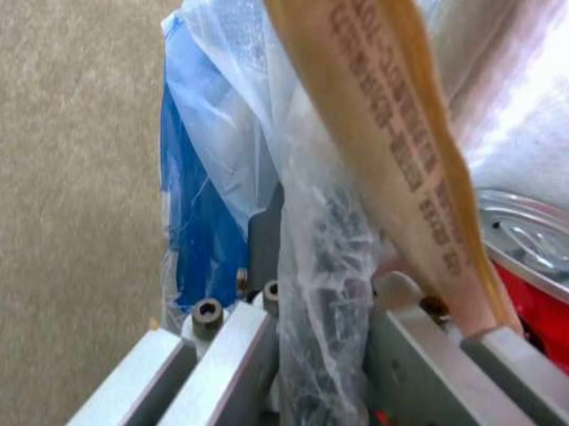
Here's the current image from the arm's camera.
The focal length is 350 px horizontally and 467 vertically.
Query: Please tell me the depth of pixel (98,259) as seen from the camera.
Result: 405 mm
Query: Compare the depth of pixel (147,3) and pixel (326,355); which is closer to the camera?
Result: pixel (326,355)
Query: Which is farther out, pixel (293,318) or pixel (83,50)?
Result: pixel (83,50)
Query: What's the length of the vector from pixel (449,139) to pixel (98,259)?
Result: 419 mm
Query: Guess how far pixel (449,139) is from the lens.
Result: 83 mm
Query: Where along the depth axis is pixel (63,369), counting from the camera?
Result: 360 mm
